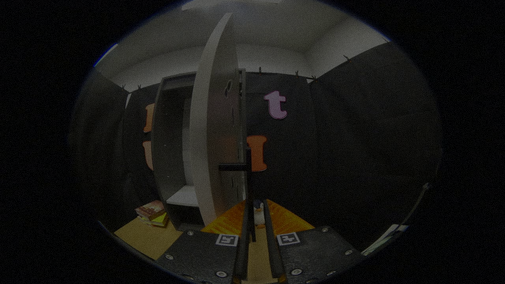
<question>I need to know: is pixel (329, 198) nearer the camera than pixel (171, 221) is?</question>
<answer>Nope</answer>
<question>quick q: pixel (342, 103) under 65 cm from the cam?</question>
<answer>Nope</answer>
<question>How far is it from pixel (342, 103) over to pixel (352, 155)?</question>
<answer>Best guess: 53.1 cm.</answer>
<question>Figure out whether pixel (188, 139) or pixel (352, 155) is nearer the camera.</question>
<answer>That's pixel (188, 139).</answer>
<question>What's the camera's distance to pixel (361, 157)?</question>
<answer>77.6 cm, roughly.</answer>
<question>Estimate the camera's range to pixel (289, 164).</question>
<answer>The depth is 113.8 cm.</answer>
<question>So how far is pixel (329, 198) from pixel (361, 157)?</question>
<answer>Roughly 58.0 cm in a straight line.</answer>
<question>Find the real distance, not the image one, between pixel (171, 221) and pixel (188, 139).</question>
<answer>I get 52.1 cm.</answer>
